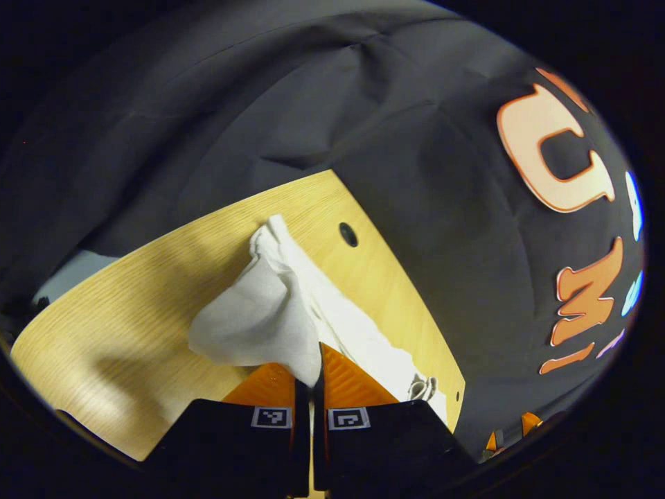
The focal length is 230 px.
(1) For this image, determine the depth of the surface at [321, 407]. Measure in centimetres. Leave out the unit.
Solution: 6.6
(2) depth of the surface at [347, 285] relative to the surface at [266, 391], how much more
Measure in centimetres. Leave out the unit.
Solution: 28.2
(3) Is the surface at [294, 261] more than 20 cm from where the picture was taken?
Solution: Yes.
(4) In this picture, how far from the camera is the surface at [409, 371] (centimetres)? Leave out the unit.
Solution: 35.8
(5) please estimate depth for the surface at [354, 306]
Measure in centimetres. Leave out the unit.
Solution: 31.4
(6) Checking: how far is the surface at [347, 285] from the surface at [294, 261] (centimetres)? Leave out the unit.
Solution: 12.4
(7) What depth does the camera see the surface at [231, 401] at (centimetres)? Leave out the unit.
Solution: 6.2
